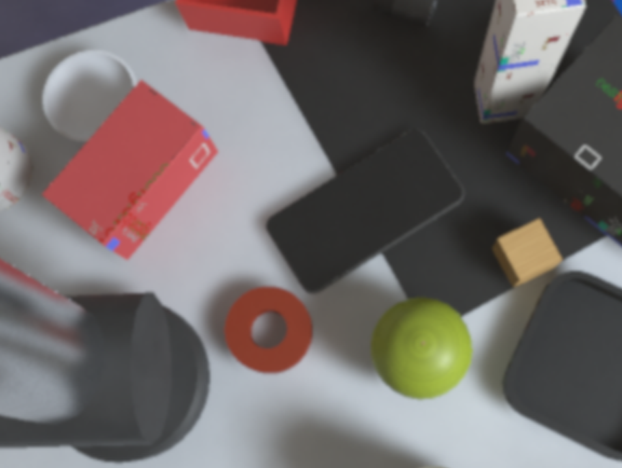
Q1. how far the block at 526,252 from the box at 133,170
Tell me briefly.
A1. Roughly 0.32 m in a straight line.

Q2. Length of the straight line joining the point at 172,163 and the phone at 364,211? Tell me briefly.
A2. approx 0.16 m

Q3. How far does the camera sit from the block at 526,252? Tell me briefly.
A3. Roughly 0.65 m from the viewpoint.

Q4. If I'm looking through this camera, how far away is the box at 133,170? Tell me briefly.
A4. It's roughly 0.67 m from the lens.

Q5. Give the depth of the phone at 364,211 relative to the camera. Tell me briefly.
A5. Maybe 0.70 m.

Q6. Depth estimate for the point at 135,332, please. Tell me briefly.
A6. Roughly 0.52 m from the viewpoint.

